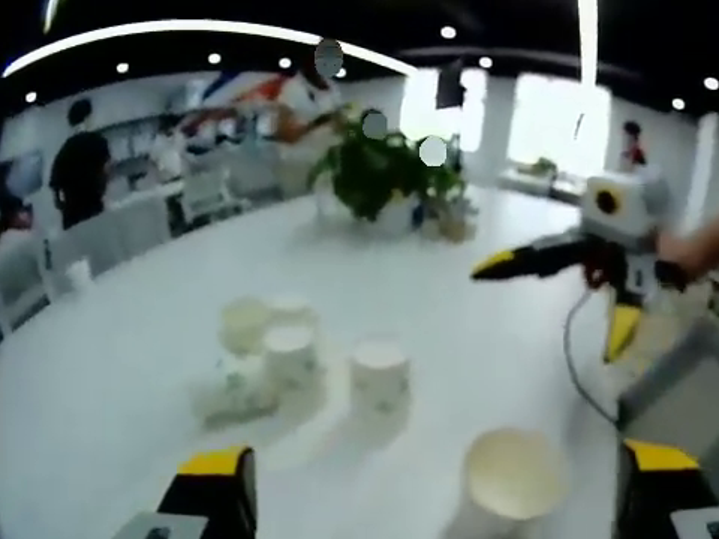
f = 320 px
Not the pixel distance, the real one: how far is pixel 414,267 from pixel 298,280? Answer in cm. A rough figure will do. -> 24
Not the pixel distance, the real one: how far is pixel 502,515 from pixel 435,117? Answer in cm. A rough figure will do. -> 552
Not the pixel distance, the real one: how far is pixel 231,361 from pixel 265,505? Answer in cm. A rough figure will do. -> 15
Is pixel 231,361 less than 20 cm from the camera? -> No.
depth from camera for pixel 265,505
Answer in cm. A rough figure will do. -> 21
